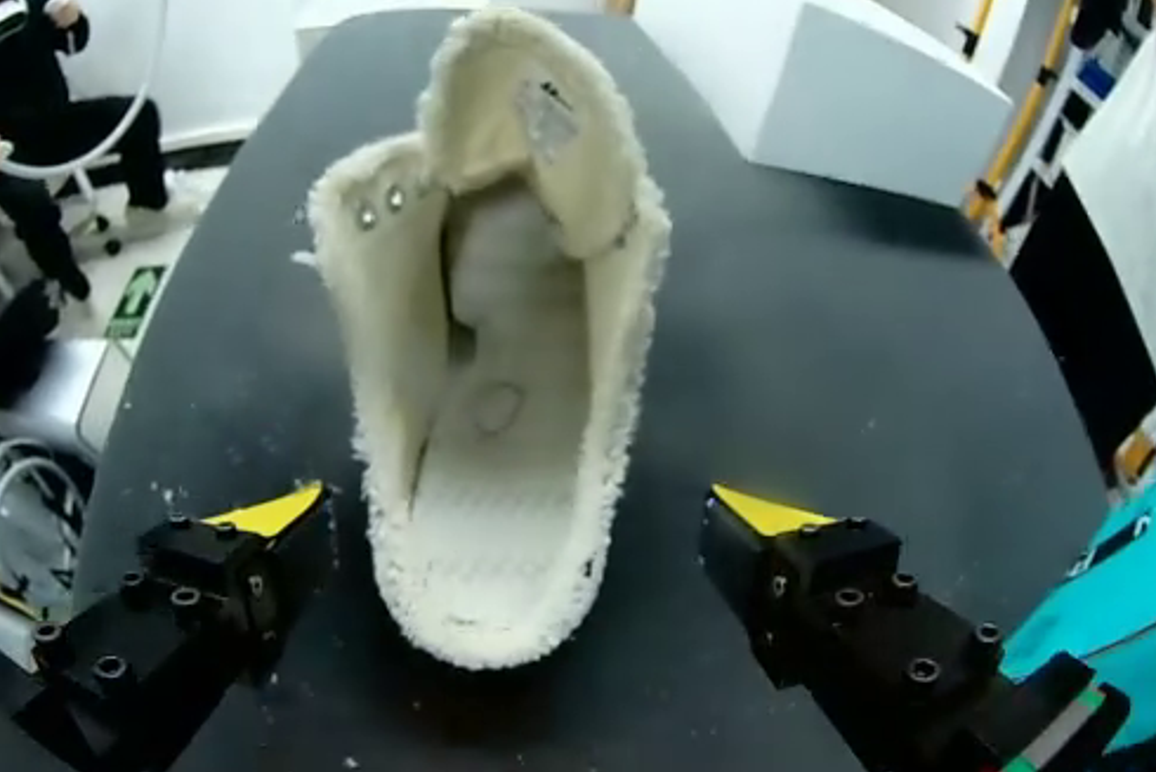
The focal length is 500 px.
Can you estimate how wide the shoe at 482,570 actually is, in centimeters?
About 8.4 cm.
